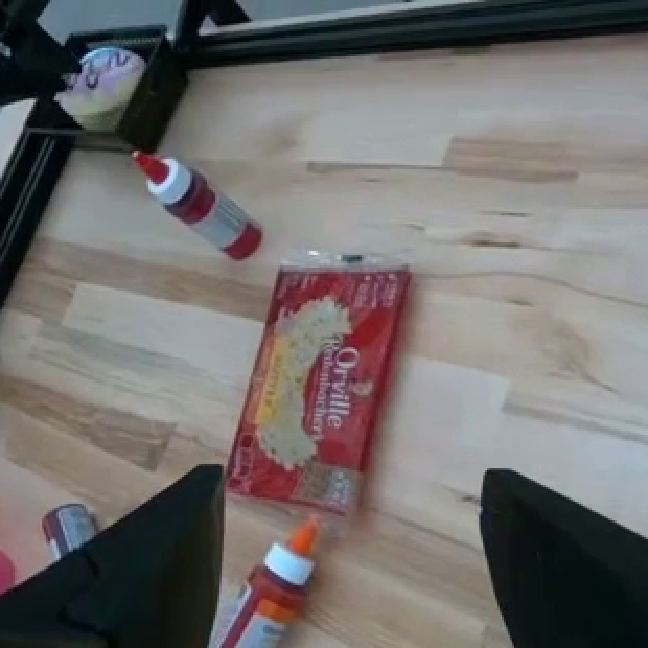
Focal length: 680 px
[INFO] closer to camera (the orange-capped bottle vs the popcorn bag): orange-capped bottle
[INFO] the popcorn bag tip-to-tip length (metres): 0.172
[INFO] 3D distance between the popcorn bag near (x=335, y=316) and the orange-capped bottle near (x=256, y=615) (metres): 0.193
